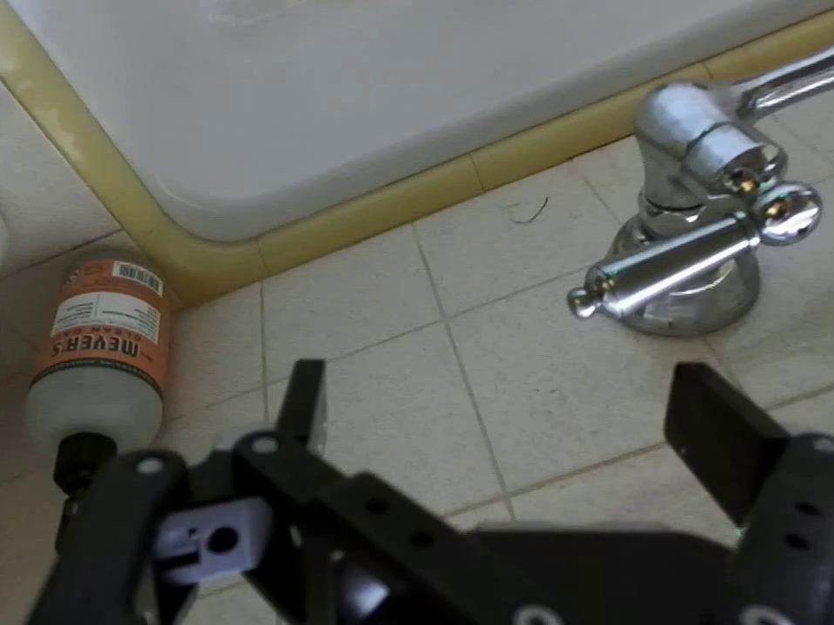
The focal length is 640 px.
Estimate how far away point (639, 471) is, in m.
0.26
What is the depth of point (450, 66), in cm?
41.9
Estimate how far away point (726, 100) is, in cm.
23.5
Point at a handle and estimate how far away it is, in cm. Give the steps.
Pixel: (641, 274)
Opposite edges: (570, 307), (819, 197)
Size in the image = √((819 − 570)² + (307 − 197)²) = 272 px
Physical size ≈ 8.4 cm
Distance = focal length × physical size ÷ size in the image = 640 × 8.4 ÷ 272 = 19.8 cm
